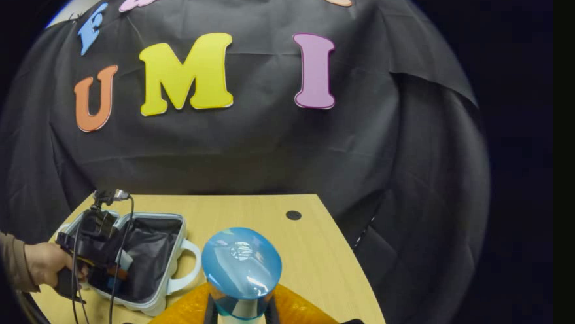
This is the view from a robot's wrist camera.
[request] From where this photo was taken, how far away is the spot at x=277, y=305 in centimetres? Tell me briefly.
[reply] 9.1cm.
[request] Find the depth of the spot at x=224, y=279. Use centimetres. Tell me briefly.
[reply] Depth: 6.6cm.
[request] What's the depth to the spot at x=392, y=288 in centimetres? Tell me briefly.
[reply] 77.4cm from the camera.
[request] What depth does the camera see the spot at x=315, y=157 at in centimetres? Answer in a sentence.
[reply] It's roughly 79.9cm from the lens.
[request] I want to know how far the spot at x=376, y=53 is from the camera. Use centimetres. Tell me briefly.
[reply] 72.8cm, roughly.
